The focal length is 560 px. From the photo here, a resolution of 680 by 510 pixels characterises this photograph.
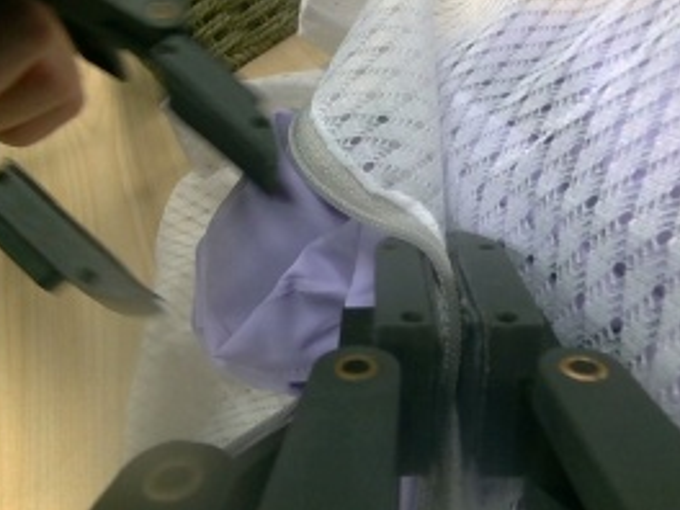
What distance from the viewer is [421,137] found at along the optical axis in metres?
0.111

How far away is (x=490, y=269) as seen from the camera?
0.088m

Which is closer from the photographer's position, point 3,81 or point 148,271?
point 3,81

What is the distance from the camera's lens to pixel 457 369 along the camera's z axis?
0.081m

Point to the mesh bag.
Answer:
[665, 130]

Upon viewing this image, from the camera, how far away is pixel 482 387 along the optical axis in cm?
7.5

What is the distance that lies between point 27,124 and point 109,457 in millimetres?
112

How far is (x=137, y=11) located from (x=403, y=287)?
0.101m

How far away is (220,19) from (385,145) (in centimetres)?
20.6

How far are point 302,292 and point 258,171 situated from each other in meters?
0.044

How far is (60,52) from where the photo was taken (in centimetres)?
17.6

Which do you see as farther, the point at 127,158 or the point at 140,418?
the point at 127,158

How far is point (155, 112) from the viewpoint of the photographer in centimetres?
30.6

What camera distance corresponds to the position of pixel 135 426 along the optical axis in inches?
7.55

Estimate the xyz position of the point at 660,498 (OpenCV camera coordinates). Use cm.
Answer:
(2.8, 2.1, 4.6)

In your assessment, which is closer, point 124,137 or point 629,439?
point 629,439

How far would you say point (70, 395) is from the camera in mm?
213

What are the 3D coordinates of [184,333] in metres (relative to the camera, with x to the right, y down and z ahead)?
(-0.053, 0.027, 0.198)
